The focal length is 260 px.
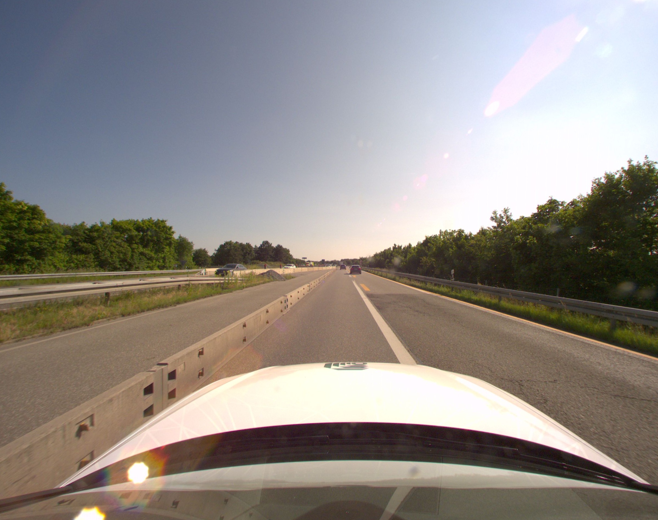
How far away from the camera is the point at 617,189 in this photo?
10.7m

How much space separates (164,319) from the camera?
7561mm

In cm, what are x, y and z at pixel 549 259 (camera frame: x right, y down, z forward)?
(1116, -4, 1275)

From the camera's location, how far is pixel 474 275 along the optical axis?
20.7 m

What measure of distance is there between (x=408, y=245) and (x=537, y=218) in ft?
108

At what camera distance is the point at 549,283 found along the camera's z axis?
1271 cm

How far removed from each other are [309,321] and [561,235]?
46.7 ft

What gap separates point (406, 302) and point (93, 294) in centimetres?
1058

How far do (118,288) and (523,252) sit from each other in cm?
1907

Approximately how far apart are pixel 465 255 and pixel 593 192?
10259 millimetres

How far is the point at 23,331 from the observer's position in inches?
237

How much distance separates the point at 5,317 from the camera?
661 cm

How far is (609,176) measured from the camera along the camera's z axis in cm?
1110

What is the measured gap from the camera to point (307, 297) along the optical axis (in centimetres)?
1235

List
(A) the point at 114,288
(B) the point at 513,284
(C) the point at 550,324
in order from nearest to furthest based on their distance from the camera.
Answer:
(C) the point at 550,324
(A) the point at 114,288
(B) the point at 513,284

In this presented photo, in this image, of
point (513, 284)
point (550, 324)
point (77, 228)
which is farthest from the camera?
point (77, 228)

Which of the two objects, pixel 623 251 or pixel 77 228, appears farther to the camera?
pixel 77 228

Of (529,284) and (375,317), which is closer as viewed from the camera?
(375,317)

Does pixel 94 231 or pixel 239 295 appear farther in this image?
pixel 94 231

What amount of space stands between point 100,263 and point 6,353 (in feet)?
132

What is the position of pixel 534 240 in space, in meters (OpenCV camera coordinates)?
(12.03, -1.12, 14.79)

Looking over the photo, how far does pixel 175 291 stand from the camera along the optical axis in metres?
12.7

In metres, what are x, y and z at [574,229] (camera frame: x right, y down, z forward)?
(11.76, -1.44, 11.98)
